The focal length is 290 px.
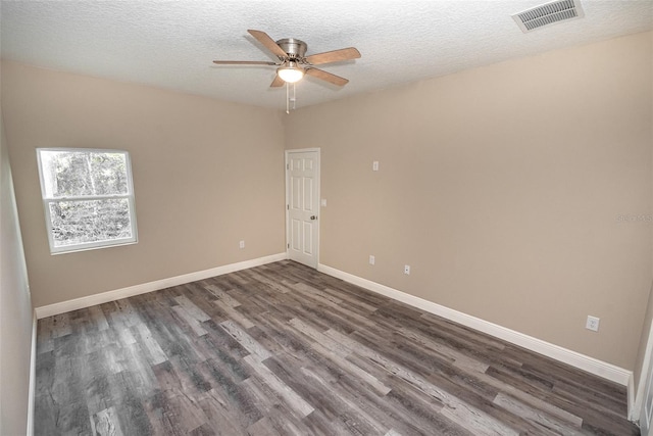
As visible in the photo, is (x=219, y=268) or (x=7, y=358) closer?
(x=7, y=358)

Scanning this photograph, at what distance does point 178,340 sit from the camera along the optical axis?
9.39 feet

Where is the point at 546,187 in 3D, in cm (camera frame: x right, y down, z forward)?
(193, -27, 254)

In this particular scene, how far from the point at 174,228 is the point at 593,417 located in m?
4.69

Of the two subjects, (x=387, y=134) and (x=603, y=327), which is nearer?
(x=603, y=327)

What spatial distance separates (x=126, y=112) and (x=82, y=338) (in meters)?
2.57

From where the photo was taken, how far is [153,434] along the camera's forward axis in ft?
6.07

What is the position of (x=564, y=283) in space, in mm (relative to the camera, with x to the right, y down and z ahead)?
(2087, 572, 2531)

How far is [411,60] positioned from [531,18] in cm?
96

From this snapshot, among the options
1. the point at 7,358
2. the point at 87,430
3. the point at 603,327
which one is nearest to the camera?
the point at 7,358

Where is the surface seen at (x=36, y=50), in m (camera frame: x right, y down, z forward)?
(-2.56, -1.47, 2.55)

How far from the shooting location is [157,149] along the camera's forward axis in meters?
3.82

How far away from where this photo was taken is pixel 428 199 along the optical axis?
336 cm

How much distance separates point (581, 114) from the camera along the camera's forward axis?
233 cm

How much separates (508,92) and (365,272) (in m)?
2.70

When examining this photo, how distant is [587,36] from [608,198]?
124 centimetres

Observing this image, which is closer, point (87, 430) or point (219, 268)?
point (87, 430)

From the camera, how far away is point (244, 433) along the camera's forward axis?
6.13 feet

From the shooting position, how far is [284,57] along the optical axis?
2.11 metres

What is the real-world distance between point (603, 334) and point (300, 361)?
2542mm

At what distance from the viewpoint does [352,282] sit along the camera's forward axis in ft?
14.3

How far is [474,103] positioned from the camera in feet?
9.52

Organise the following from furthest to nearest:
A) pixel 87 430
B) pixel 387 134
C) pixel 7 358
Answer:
pixel 387 134 → pixel 87 430 → pixel 7 358
